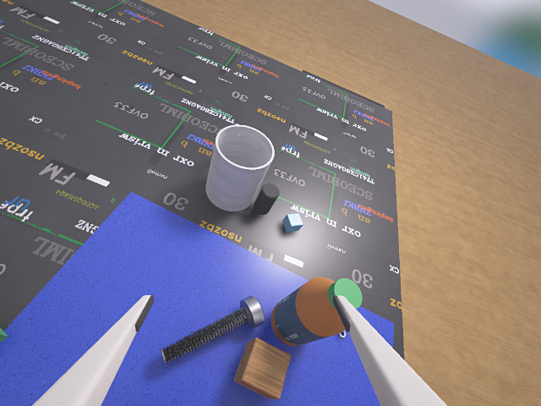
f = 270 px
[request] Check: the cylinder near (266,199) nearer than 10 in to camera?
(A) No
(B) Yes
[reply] (A)
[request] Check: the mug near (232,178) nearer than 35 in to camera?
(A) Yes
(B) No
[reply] (A)
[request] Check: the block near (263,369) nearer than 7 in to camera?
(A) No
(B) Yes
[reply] (A)
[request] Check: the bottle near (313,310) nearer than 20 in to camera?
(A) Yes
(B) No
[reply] (A)
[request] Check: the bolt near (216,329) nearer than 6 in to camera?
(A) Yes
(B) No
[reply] (B)
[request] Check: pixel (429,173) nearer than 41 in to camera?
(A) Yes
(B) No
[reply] (B)
